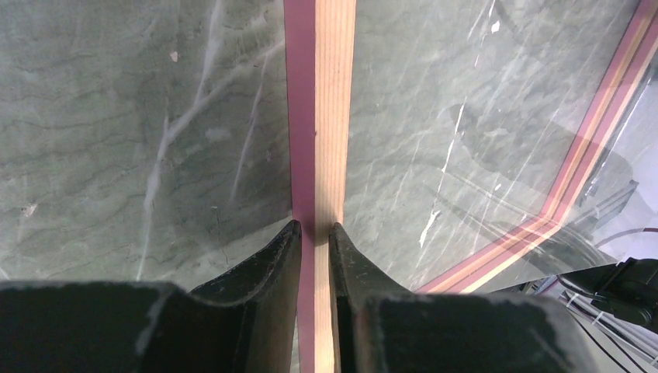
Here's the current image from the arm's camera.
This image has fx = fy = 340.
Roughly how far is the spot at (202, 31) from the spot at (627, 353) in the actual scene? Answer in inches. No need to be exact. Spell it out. Thirty-five inches
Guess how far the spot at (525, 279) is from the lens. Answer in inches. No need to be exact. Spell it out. Eighteen inches
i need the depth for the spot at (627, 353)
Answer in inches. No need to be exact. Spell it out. Twenty-five inches
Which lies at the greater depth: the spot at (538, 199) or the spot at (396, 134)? The spot at (538, 199)
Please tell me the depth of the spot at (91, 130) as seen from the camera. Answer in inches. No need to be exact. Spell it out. Four inches
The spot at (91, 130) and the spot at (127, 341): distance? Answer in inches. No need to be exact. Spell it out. Four inches
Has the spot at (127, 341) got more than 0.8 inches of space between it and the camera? Yes
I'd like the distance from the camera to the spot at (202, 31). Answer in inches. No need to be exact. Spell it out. Four inches
